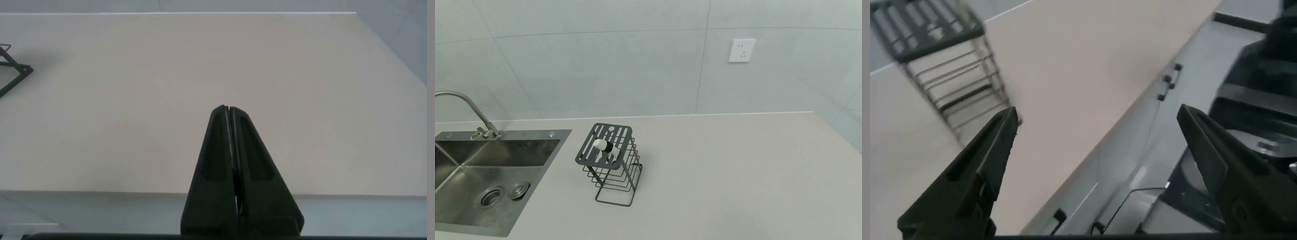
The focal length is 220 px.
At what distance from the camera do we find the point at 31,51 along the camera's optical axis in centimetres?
56.0

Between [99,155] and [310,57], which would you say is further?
[310,57]

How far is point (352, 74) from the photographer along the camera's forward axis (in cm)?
49.9

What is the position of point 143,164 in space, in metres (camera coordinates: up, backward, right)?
(-0.075, -0.359, -0.116)

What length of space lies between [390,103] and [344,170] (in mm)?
210

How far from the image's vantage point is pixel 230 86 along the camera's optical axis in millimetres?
476

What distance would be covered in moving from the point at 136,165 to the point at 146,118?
9.7cm

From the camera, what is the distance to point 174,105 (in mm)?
440

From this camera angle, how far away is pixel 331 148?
36.9cm

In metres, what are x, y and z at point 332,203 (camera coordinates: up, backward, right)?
(-0.129, -0.328, 0.181)

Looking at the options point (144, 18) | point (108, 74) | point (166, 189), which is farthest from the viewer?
point (144, 18)

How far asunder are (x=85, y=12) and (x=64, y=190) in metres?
0.619

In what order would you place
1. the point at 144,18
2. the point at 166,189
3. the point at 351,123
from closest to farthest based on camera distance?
the point at 166,189 < the point at 351,123 < the point at 144,18

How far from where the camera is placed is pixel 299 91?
0.466 meters

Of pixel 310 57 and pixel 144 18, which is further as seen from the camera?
pixel 144 18

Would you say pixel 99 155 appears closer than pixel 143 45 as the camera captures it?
Yes

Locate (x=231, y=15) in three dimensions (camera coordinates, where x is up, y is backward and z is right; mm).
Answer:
(330, -691, 58)

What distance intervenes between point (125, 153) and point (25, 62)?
0.405 m

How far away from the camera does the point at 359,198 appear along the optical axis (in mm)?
321

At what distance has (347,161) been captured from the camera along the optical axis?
352 mm

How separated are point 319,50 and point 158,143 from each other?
47.4cm

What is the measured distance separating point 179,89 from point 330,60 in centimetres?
37.9

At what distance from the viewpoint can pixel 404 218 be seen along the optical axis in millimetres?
361
